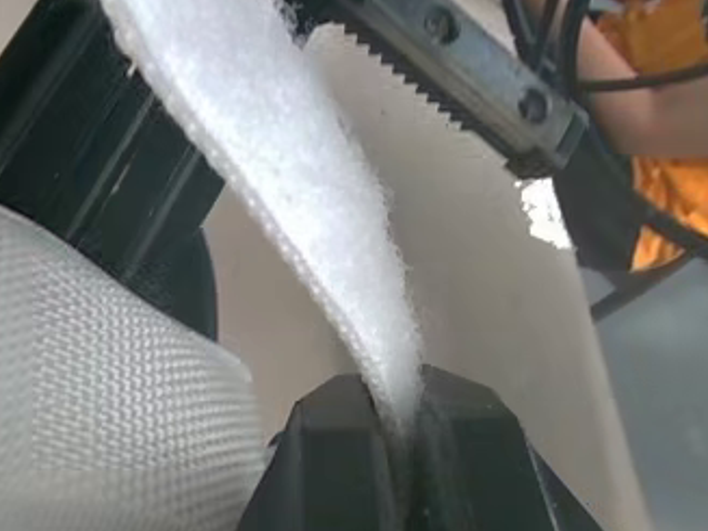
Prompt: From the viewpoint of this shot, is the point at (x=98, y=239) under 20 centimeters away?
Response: Yes.

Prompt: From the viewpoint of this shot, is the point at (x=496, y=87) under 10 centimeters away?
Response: No.

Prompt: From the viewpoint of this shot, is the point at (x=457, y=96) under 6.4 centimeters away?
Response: No.

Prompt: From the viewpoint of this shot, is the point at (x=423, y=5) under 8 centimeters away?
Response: No.

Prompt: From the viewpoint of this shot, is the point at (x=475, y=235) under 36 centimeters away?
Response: Yes.

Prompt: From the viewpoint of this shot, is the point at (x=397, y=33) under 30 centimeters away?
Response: Yes.

